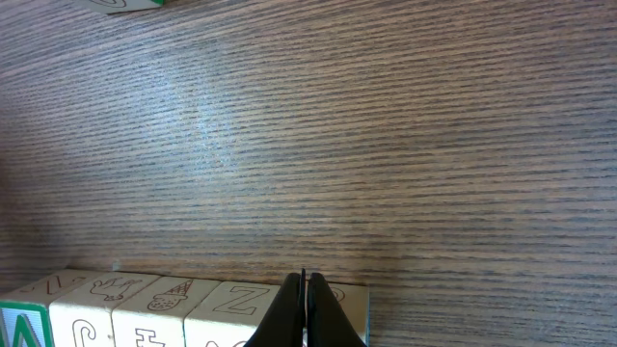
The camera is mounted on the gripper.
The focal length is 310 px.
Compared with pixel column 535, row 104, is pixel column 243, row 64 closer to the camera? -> No.
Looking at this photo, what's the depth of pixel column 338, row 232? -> Approx. 11.9 cm.
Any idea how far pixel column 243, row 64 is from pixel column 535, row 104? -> Approx. 10.2 cm.
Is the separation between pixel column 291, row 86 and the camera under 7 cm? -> No.
